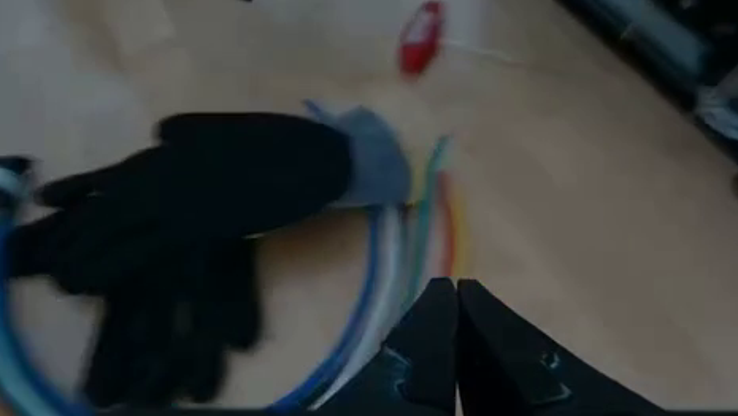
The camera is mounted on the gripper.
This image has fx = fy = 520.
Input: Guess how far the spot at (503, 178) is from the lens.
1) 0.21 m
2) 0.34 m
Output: 2
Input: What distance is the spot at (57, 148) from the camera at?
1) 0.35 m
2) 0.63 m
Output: 1
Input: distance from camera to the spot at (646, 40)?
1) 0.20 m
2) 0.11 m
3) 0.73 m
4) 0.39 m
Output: 4
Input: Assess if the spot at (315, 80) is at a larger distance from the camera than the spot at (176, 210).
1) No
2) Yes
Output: 2
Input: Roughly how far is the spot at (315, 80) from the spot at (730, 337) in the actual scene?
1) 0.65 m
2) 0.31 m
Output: 2
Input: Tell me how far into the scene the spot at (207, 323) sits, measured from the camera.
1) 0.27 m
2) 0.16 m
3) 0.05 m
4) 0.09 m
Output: 1
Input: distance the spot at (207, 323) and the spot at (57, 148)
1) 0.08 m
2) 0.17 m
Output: 2
